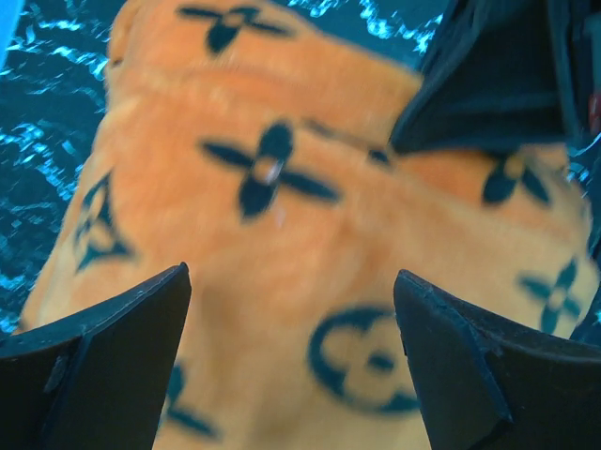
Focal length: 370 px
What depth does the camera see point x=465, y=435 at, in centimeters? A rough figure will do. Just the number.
8
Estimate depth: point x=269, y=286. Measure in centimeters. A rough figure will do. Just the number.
16
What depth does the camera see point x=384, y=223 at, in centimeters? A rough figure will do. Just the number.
16
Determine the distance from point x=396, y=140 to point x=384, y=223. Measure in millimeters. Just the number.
47
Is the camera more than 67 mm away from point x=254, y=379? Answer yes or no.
yes
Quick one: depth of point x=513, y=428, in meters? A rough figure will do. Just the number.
0.07
